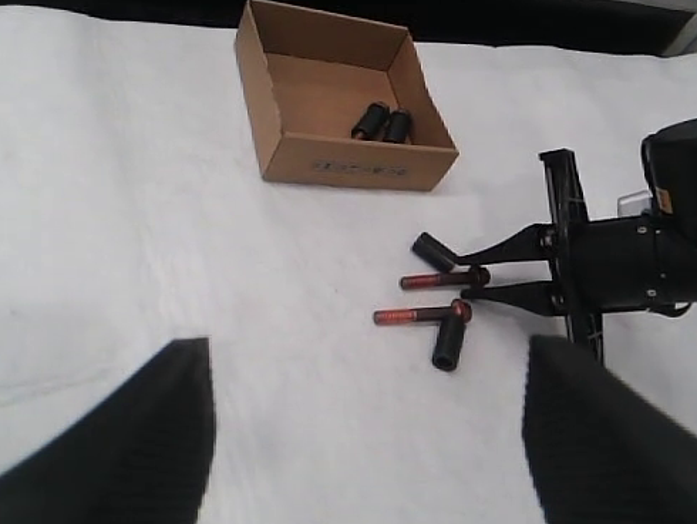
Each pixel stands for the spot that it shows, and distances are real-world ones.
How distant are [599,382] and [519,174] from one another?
585 millimetres

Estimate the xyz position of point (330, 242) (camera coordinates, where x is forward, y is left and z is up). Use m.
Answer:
(0.529, 0.013, 0.015)

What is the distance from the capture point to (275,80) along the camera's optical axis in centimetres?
60.6

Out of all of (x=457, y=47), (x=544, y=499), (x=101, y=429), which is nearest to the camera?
(x=101, y=429)

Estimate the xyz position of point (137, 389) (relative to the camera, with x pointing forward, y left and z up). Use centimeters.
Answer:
(9.9, 2.9, -1.7)

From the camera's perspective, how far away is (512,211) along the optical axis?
0.627m

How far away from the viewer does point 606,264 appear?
437 millimetres

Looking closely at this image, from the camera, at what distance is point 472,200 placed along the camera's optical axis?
616mm

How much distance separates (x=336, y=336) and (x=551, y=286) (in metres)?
0.149

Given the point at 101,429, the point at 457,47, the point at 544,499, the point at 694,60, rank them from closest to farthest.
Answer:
the point at 101,429, the point at 544,499, the point at 457,47, the point at 694,60

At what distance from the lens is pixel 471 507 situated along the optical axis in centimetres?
45.4

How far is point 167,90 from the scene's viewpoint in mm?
553

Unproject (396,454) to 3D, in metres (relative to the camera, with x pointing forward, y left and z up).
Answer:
(0.454, -0.030, -0.120)

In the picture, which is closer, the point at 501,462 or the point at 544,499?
the point at 544,499

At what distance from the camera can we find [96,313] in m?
0.432

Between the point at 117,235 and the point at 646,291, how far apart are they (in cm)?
33.6

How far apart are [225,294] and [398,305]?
0.422 ft

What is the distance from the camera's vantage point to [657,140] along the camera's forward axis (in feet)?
1.290

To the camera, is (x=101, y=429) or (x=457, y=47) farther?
(x=457, y=47)

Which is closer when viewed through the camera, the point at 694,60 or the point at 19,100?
the point at 19,100

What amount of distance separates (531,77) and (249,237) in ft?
1.385

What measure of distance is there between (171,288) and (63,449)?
384mm

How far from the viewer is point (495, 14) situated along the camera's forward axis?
78.4cm
